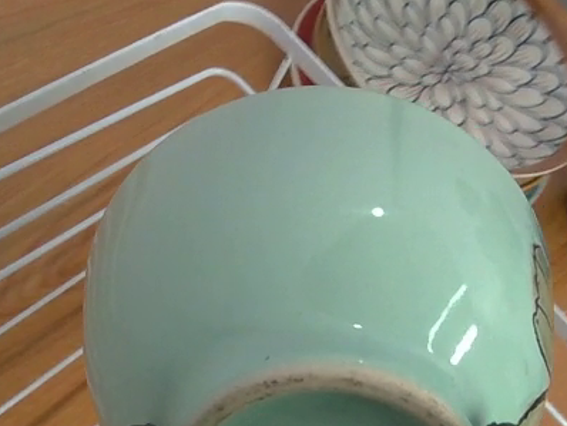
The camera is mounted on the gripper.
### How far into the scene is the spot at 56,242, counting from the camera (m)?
0.296 m

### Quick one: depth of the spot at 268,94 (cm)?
11.8 cm

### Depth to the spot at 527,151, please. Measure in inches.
14.7 in

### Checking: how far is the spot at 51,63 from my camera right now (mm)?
349 mm

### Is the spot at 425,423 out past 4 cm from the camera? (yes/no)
Yes

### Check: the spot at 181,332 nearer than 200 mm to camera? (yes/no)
Yes

